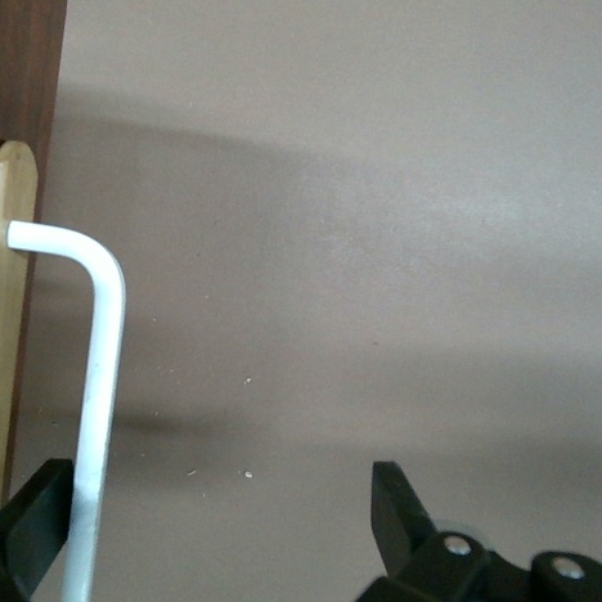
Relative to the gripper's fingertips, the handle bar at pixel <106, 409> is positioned 0.030 m left, 0.035 m up and 0.028 m back.
